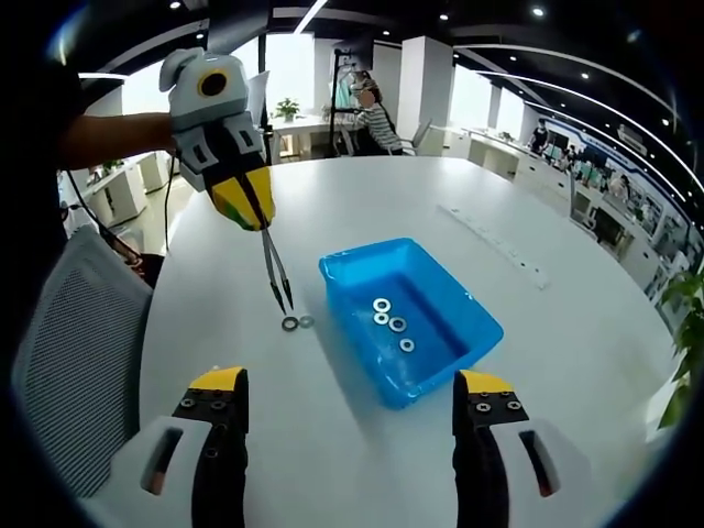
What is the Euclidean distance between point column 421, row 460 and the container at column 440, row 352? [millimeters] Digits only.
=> 112
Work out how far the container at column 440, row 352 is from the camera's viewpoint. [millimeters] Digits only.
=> 216
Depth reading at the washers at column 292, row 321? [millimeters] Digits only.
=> 242
